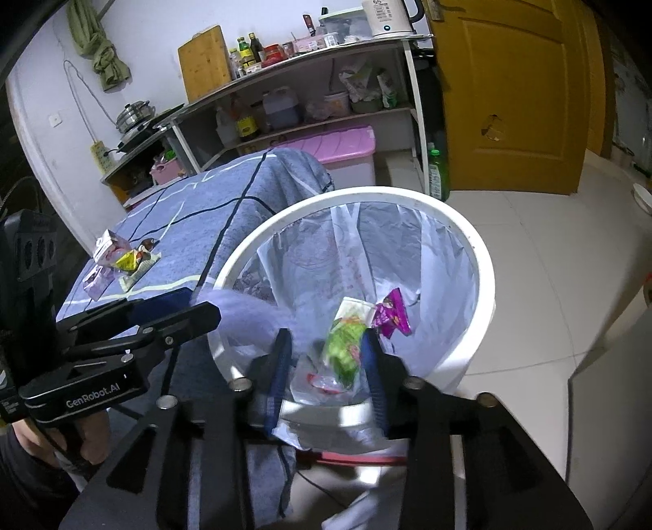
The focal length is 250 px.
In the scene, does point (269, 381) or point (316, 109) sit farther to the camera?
point (316, 109)

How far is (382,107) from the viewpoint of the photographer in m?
0.933

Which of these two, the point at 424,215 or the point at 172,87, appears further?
the point at 172,87

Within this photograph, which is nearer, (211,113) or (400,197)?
(400,197)

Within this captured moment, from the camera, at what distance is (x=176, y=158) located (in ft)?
3.092

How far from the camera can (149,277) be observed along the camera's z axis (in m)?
0.282

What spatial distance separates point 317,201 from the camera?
280 millimetres

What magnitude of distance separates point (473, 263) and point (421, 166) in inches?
43.89

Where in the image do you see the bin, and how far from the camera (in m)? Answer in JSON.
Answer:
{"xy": [484, 265], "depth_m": 0.156}

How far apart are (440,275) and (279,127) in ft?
3.868

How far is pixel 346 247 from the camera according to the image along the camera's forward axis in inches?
12.08

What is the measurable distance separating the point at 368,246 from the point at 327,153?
708mm

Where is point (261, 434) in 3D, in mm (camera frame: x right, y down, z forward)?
(-19, 49, 64)

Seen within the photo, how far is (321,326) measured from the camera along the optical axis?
320 mm

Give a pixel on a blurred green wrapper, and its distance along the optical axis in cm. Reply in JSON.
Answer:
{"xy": [344, 347], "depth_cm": 24.7}

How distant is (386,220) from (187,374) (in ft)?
0.842

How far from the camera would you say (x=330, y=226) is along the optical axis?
11.59 inches

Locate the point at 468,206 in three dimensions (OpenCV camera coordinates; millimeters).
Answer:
(620, -293, 931)

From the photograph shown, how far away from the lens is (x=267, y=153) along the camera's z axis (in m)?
0.449
